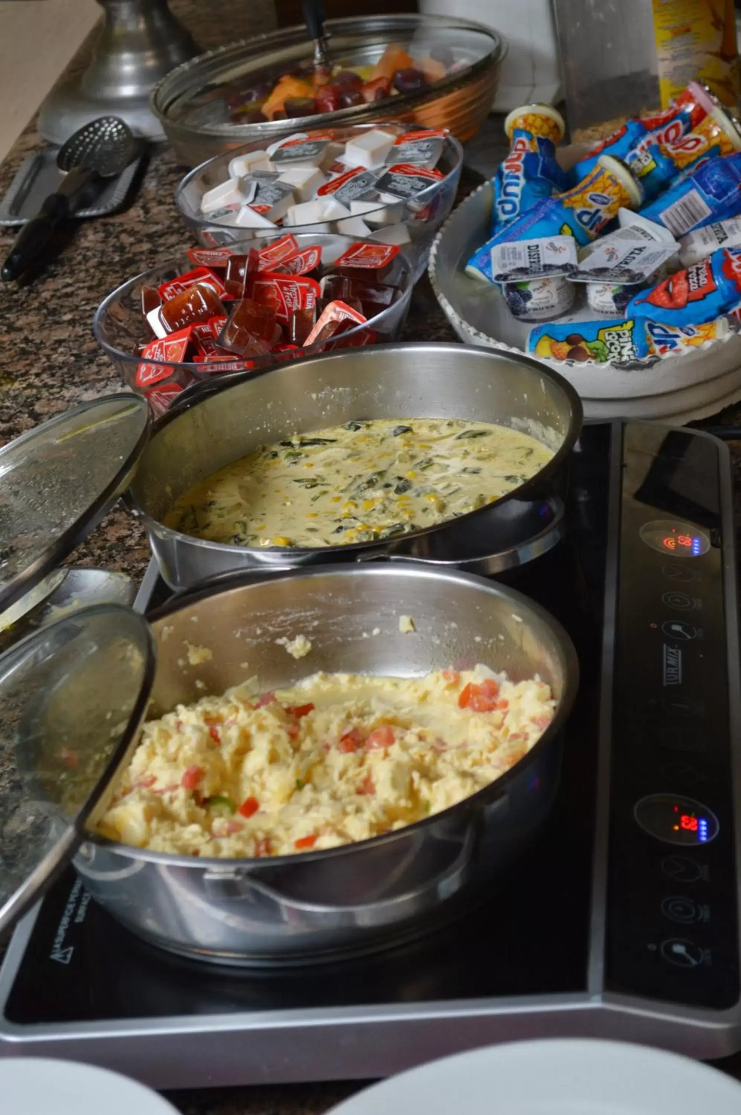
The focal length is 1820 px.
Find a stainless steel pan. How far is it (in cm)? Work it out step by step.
Location: (369, 868)
Edges: (182, 952), (489, 582)
Span in pixels = √((489 - 182)² + (952 - 582)²) = 481 px
Physical span ≈ 23.1 cm
Depth = focal length · physical span / span in pixels = 1820 · 23.1 / 481 = 87.4 cm
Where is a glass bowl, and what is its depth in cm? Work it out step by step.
Location: (348, 44)
Edges: (151, 104), (505, 54)
Span in pixels = √((505 - 151)² + (104 - 54)²) = 358 px
Physical span ≈ 34.0 cm
Depth = focal length · physical span / span in pixels = 1820 · 34.0 / 358 = 172.8 cm
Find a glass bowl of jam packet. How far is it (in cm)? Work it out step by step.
Location: (251, 308)
Edges: (99, 341), (411, 272)
Span in pixels = √((411 - 99)² + (341 - 272)²) = 320 px
Physical span ≈ 22.7 cm
Depth = focal length · physical span / span in pixels = 1820 · 22.7 / 320 = 129.1 cm
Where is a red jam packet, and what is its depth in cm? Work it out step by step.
Location: (191, 281)
Edges: (157, 289), (220, 279)
Span in pixels = √((220 - 157)² + (289 - 279)²) = 64 px
Physical span ≈ 4.6 cm
Depth = focal length · physical span / span in pixels = 1820 · 4.6 / 64 = 130.8 cm
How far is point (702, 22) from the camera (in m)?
1.526
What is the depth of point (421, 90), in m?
1.600
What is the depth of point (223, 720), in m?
0.951
